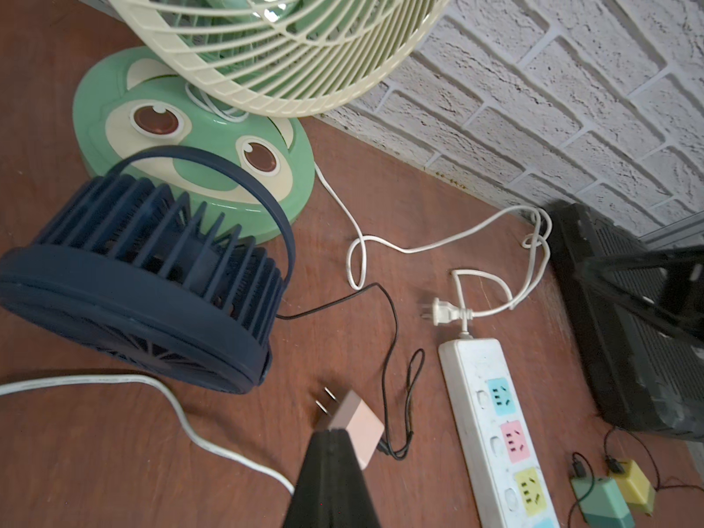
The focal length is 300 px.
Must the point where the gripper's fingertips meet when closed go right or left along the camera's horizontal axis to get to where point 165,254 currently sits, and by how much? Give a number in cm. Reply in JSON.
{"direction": "left", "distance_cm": 7.2}

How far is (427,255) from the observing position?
0.403 meters

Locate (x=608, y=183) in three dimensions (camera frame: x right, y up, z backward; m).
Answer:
(0.475, 0.139, -0.588)

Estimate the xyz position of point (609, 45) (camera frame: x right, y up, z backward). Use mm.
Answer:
(304, 242, -379)

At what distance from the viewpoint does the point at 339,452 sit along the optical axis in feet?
0.252

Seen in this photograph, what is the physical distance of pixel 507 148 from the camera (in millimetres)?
496

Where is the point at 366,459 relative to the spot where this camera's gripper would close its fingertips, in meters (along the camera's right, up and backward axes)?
(0.017, -0.092, -0.139)

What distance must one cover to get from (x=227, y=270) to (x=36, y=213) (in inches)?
7.11

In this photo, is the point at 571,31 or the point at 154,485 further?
the point at 571,31

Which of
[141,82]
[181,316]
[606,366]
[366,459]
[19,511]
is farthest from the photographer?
[606,366]

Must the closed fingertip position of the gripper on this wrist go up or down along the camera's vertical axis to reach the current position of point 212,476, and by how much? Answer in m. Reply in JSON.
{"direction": "down", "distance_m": 0.084}

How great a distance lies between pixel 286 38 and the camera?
15.5 cm

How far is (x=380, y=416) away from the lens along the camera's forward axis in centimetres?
27.9

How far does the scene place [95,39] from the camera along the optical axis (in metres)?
0.275

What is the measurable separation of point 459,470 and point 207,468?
24.3 cm

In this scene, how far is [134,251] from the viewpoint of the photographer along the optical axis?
0.116 meters

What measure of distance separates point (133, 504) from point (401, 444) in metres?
0.211

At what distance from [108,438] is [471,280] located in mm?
421

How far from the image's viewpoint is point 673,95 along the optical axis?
444mm

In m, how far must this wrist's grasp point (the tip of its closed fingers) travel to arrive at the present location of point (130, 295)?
0.086

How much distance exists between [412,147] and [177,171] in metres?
0.355

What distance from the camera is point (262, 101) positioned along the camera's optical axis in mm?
181

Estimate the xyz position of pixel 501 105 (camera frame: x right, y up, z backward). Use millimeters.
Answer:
(207, 206, -431)

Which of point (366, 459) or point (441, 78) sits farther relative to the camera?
point (441, 78)

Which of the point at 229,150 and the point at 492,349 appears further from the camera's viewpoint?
the point at 492,349

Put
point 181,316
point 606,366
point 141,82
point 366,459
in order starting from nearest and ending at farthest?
point 181,316, point 366,459, point 141,82, point 606,366

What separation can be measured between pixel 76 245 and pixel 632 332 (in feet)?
2.204
